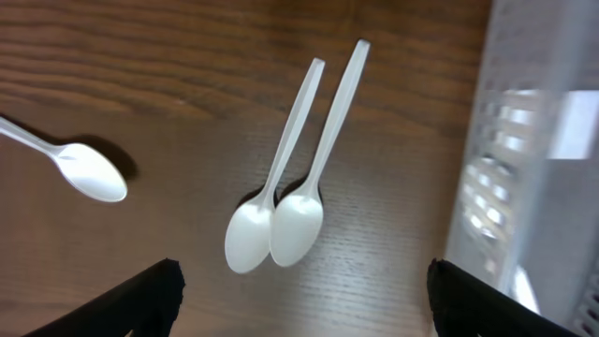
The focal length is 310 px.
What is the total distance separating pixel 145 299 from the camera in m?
0.075

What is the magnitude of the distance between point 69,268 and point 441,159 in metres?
0.325

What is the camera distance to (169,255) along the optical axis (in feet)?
0.840

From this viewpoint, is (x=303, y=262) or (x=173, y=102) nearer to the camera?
(x=173, y=102)

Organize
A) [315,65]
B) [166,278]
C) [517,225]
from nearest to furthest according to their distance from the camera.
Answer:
1. [166,278]
2. [517,225]
3. [315,65]

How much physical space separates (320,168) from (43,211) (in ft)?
0.772

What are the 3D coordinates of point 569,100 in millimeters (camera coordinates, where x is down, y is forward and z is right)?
(-44, 195, 174)

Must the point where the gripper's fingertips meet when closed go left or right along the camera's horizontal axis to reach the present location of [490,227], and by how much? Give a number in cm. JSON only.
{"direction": "right", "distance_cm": 10.5}

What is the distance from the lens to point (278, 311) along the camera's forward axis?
0.872 ft

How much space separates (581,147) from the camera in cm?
20.3

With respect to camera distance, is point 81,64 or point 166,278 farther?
point 81,64

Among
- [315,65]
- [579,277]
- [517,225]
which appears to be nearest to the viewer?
[517,225]

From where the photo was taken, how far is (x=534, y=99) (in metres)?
0.133

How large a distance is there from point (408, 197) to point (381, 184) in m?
0.023

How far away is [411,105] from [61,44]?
0.805 ft

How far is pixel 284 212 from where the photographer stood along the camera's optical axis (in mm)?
224

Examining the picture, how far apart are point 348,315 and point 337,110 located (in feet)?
0.574

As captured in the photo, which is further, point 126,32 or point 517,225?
point 126,32

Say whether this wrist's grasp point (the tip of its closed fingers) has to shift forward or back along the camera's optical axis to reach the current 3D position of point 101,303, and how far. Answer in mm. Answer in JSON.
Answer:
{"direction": "back", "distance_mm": 31}

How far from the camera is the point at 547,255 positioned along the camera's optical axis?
0.754ft

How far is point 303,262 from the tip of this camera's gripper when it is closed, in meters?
0.159

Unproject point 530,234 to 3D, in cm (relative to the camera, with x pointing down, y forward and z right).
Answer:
(4.9, 22.6, 17.2)

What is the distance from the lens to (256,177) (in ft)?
0.750

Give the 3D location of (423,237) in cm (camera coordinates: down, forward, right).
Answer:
(5.3, 23.4, 9.4)

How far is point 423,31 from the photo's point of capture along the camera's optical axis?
0.625ft

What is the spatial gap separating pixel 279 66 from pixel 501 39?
0.133 m

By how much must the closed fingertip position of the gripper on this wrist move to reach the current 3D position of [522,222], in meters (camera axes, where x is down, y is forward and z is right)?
(-0.009, 0.042, 0.102)
